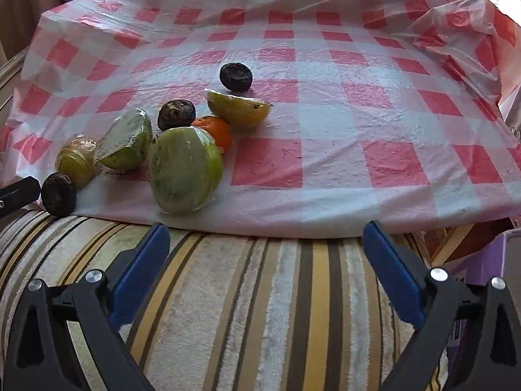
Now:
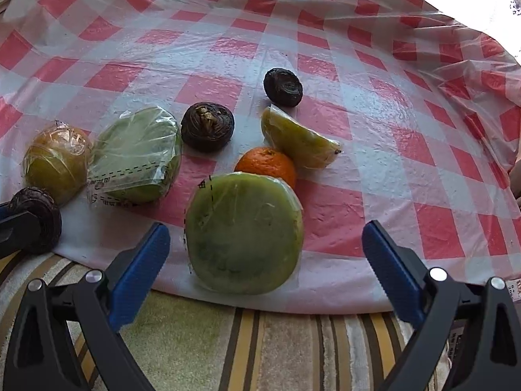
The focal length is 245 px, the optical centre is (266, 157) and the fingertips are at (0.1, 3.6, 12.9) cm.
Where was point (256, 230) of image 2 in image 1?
[184, 162]
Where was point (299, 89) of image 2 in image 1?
[248, 74]
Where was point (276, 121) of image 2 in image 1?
[209, 96]
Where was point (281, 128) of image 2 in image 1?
[213, 100]
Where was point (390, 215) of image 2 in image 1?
[330, 153]
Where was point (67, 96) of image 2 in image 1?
[84, 122]
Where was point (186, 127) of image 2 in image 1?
[160, 119]
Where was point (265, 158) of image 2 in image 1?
[200, 121]
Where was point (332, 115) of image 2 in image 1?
[282, 88]
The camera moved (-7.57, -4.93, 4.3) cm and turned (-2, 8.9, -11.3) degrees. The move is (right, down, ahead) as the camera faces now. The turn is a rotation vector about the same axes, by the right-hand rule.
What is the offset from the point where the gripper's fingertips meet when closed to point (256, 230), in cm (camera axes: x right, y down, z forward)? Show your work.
Same point in image 1: (184, 162)
Lens distortion: small
Without the rotation = (184, 162) rotated by (2, -8.9, 11.3) degrees = (141, 132)
Shift in x = 141 - 256 = -115 px
Pixels from centre = 141 - 266 = -125 px
Depth = (focal length · move right - pixels from centre · move ahead) / shift = (245 · (-7.57) - (-125) · 4.3) / (-115) = (-1854.65 - (-537.5)) / (-115) = -1317.15 / (-115) = 11.5 cm
Right of the camera = (x - centre x) · depth / focal length = (256 - 266) · 11.5 / 245 = -0.5 cm
Down from the camera = (y - centre y) · depth / focal length = (230 - 157) · 11.5 / 245 = 3.4 cm
From the fingertips = (right, down, depth) - fingertips = (-0.5, 3.4, 11.5) - (0.1, 3.6, 12.9) = (-0.6, -0.2, -1.4) cm
Between the fingers? yes
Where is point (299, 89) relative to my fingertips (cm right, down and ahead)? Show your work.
Same point in image 1: (248, 74)
Lens distortion: small
Without the rotation = (248, 74) rotated by (2, -8.9, 11.3) degrees = (227, 57)
Shift in x = 227 - 299 = -72 px
Pixels from centre = 227 - 266 = -39 px
Depth = (focal length · move right - pixels from centre · move ahead) / shift = (245 · (-7.57) - (-39) · 4.3) / (-72) = (-1854.65 - (-167.7)) / (-72) = -1686.95 / (-72) = 23.4 cm
Right of the camera ≈ 3.2 cm
Down from the camera ≈ -6.7 cm
From the fingertips = (right, down, depth) - fingertips = (3.2, -6.7, 23.4) - (0.1, 3.6, 12.9) = (3.1, -10.3, 10.5) cm
Between the fingers? no
